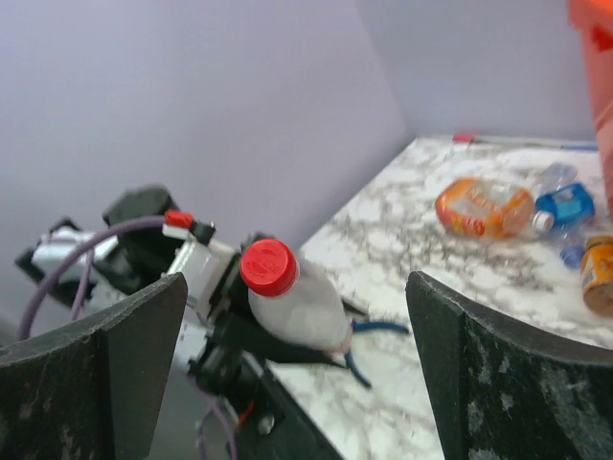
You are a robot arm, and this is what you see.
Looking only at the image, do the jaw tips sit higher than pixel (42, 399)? Yes.
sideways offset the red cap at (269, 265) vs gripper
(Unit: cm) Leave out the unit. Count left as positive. 1.6
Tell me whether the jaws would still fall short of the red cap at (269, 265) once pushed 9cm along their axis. No.
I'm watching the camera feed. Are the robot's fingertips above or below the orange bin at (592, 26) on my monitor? Below.
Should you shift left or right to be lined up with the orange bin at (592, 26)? right
